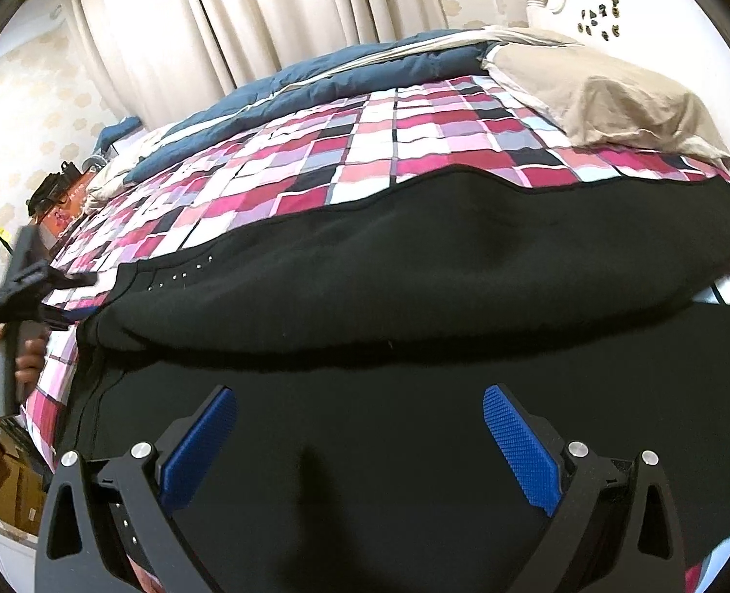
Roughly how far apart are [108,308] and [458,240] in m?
0.30

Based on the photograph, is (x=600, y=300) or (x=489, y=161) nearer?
(x=600, y=300)

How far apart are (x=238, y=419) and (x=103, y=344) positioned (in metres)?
0.18

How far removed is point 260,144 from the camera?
54.5cm

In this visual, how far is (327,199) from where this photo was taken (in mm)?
305

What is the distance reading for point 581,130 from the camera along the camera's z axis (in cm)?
25.5

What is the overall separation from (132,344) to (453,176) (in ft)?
1.00

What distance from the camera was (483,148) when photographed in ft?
1.05

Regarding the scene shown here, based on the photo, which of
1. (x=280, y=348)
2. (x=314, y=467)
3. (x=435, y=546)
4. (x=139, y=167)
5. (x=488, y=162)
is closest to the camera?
(x=435, y=546)

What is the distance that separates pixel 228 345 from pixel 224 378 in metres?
0.03

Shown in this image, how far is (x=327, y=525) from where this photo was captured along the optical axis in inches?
4.41

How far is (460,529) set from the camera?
0.10 metres

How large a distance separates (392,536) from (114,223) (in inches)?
35.21

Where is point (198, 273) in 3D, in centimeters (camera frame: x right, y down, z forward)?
(-17.1, -2.4, 27.2)

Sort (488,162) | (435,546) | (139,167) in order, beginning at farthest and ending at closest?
(139,167), (488,162), (435,546)

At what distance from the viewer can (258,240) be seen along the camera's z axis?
271 mm

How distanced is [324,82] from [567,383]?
824 millimetres

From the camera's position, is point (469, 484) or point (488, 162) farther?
point (488, 162)

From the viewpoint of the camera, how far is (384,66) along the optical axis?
606 millimetres

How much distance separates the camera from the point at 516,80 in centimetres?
40.7

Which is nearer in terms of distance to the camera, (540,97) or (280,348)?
(280,348)

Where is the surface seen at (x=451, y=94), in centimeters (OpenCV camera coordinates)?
(18.6, -42.9, 51.2)

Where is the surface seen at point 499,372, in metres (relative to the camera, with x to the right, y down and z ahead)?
(0.072, 0.040, 0.144)
